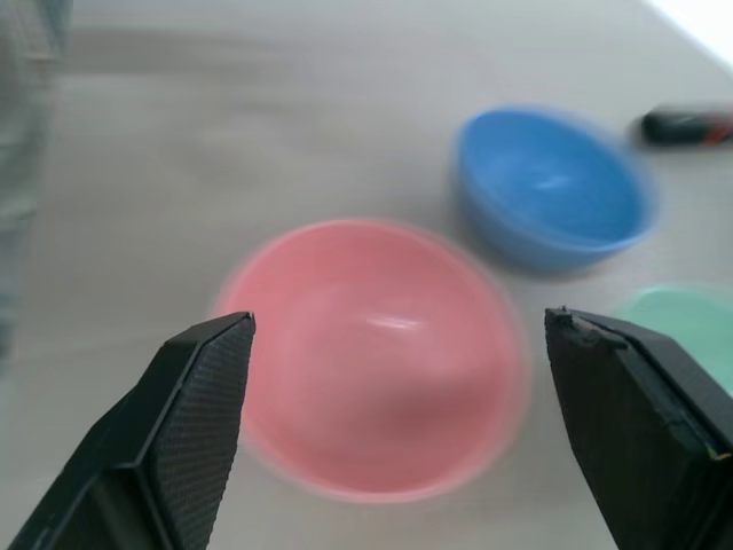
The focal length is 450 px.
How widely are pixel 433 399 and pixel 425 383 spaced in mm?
12

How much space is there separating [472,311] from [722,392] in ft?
0.64

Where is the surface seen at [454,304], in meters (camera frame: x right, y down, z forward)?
(0.055, 0.018, 0.266)

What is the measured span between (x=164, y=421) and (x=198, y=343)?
0.02 meters

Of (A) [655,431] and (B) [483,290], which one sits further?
(B) [483,290]

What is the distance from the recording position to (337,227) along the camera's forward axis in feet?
0.83

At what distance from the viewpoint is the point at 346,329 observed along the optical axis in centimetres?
26.3

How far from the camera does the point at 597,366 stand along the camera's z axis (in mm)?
77

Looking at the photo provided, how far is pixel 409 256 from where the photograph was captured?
266 millimetres

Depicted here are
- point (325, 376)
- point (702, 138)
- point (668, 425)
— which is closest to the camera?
point (668, 425)

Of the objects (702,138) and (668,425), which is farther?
(702,138)

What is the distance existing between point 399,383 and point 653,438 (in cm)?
19.4

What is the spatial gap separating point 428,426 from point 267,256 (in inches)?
4.81

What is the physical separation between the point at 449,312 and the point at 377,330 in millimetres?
44

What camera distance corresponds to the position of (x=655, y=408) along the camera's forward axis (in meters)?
0.06

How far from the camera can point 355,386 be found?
247mm

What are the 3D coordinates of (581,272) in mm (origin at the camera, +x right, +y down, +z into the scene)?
(161, -2, 328)

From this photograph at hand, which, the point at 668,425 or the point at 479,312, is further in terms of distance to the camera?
the point at 479,312

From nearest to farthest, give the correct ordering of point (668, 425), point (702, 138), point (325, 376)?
1. point (668, 425)
2. point (325, 376)
3. point (702, 138)

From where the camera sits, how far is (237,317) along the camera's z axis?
96 mm

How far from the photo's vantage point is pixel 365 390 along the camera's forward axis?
0.25 m

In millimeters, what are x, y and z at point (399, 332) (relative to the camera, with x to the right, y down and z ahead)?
(23, 35, 272)

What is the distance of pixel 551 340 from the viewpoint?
0.10 metres
